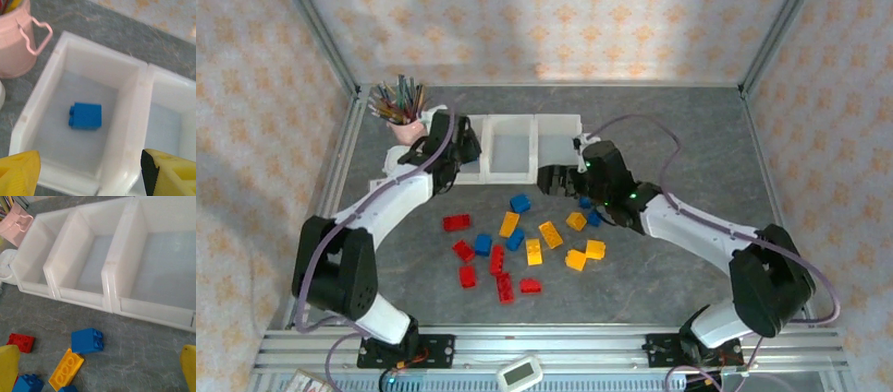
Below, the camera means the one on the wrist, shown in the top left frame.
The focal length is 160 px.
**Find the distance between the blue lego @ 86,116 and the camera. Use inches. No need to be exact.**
approx. 9 in

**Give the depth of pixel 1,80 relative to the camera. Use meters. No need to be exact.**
approx. 0.24 m

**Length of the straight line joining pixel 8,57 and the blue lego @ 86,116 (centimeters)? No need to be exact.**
approx. 13 cm

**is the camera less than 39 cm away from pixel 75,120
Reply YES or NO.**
YES

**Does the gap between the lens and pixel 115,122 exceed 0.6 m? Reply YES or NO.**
NO

